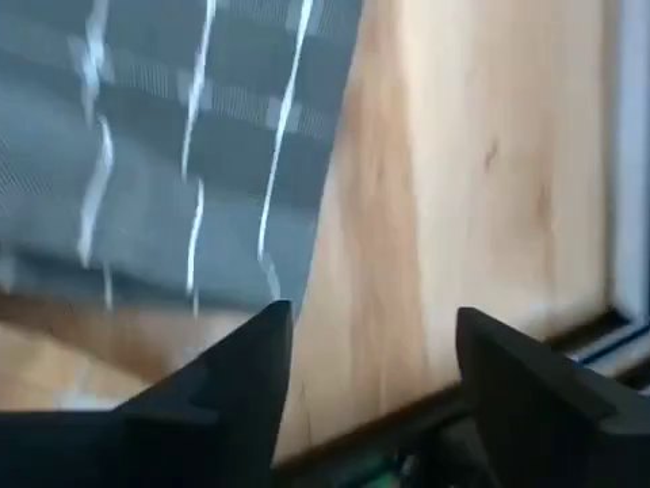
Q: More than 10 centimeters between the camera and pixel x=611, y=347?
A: Yes
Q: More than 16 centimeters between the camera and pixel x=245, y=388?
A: No
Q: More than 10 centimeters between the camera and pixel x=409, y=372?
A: Yes
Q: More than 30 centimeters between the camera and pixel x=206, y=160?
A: No
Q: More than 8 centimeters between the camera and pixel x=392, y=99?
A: Yes
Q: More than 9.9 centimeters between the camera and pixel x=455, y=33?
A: Yes
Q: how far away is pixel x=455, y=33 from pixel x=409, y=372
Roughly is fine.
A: 15 centimeters
